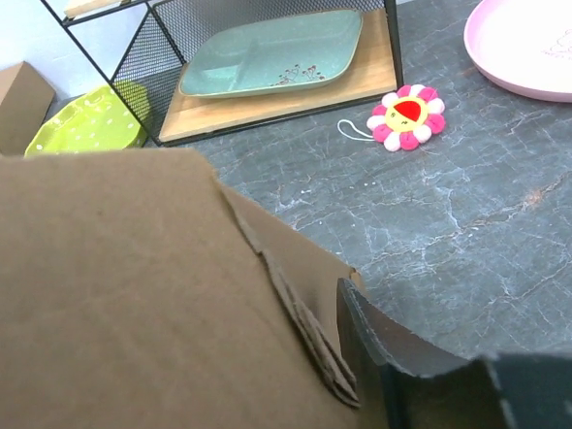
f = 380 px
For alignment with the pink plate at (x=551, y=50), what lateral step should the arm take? Estimate: 24.0 cm right.
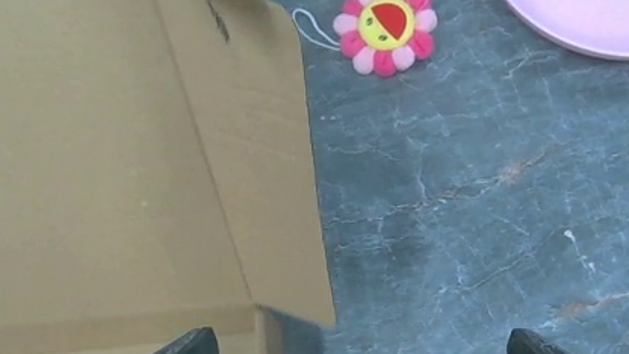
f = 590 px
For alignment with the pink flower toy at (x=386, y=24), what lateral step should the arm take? Estimate: 1.7 cm right.
